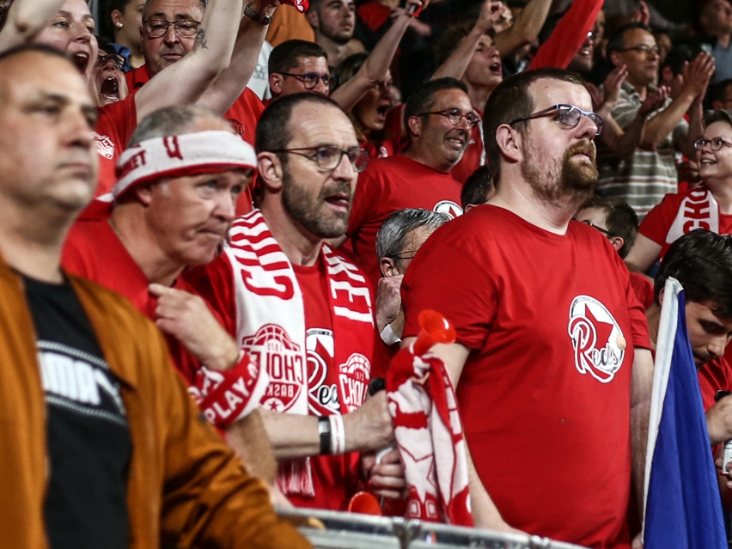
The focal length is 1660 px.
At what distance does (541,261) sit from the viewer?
4.54 metres

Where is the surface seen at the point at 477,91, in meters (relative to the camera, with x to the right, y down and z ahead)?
(0.59, -0.98, 8.85)

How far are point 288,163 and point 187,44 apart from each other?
1976 mm

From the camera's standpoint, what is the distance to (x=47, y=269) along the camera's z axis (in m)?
2.98

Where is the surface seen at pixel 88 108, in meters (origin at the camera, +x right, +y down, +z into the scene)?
(-0.49, -0.29, 2.96)

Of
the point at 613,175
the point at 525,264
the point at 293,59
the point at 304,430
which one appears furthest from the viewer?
the point at 613,175

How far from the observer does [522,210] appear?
4692 millimetres

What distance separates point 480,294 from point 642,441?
0.74 metres

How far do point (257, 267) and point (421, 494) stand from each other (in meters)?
0.72

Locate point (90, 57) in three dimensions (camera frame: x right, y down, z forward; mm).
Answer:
(-823, -650, 5029)

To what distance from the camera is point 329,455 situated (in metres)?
3.99

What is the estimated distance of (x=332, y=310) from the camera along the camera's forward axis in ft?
14.1

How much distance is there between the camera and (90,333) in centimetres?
294

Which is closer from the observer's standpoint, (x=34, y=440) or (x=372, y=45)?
(x=34, y=440)

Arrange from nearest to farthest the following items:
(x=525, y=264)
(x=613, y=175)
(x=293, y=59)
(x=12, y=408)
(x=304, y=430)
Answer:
(x=12, y=408)
(x=304, y=430)
(x=525, y=264)
(x=293, y=59)
(x=613, y=175)

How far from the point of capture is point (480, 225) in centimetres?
454

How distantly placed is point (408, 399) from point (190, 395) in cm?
81

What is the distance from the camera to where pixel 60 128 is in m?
2.91

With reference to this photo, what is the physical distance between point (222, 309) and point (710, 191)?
14.3 feet

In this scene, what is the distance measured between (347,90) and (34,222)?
4.92 m

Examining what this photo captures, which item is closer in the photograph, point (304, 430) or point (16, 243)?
point (16, 243)

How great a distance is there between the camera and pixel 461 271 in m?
4.43

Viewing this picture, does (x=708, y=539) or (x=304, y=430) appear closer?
(x=304, y=430)
